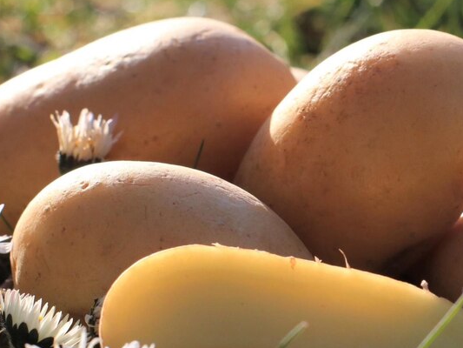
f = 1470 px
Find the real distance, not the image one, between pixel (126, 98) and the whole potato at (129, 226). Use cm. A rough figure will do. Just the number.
7

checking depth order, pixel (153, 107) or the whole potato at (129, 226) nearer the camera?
whole potato at (129, 226)

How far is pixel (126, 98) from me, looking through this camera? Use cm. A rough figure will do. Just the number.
36

